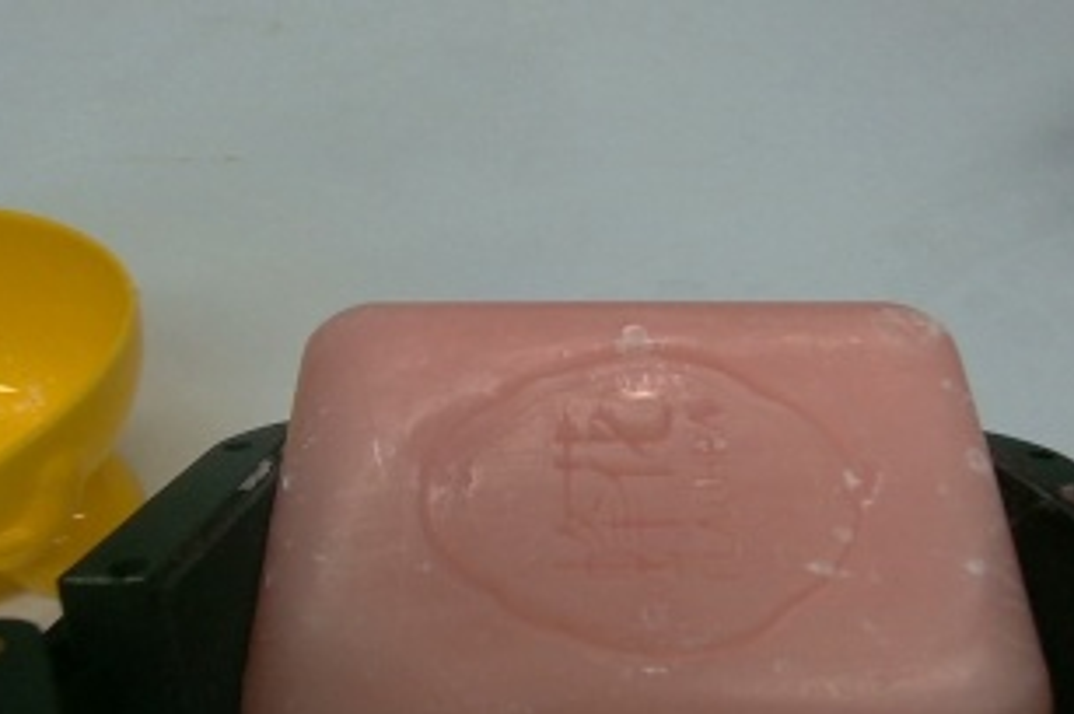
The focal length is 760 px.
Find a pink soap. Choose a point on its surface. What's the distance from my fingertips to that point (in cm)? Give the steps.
Where the fingertips would meet: pixel (614, 470), depth ≈ 11.4 cm
Pink soap: pixel (645, 568), depth ≈ 6.8 cm
Forward = object depth − fingertip depth = 6.8 − 11.4 = -4.6 cm
Right of the fingertips ≈ -0.1 cm
Down from the fingertips ≈ 0.6 cm
Straight-line distance = √(forward² + right² + down²) = √((-4.6)² + (-0.1)² + 0.6²) = 4.6 cm
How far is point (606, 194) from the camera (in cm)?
23.4
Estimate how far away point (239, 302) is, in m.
0.202
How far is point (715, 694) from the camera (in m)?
0.063
